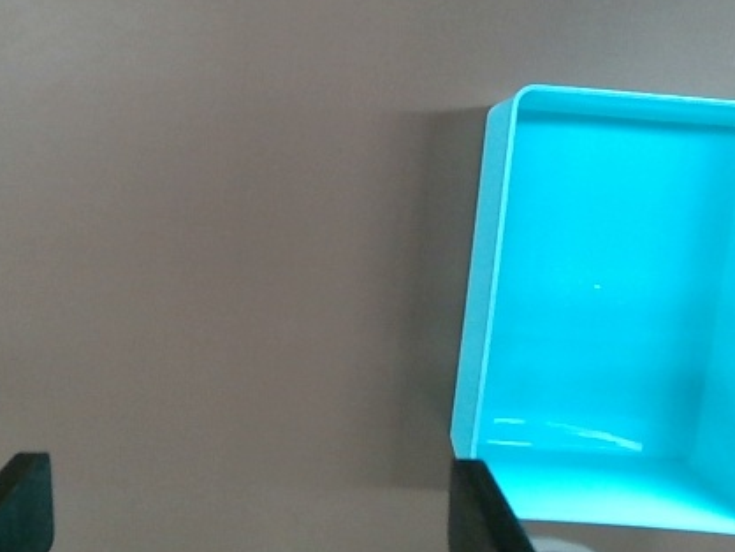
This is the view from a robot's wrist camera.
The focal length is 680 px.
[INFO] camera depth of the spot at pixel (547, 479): 0.60 metres.
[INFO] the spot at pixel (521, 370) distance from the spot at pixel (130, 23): 0.44 metres.
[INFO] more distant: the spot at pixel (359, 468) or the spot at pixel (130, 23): The spot at pixel (359, 468).
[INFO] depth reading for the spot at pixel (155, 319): 0.58 metres.
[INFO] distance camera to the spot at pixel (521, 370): 0.62 metres.
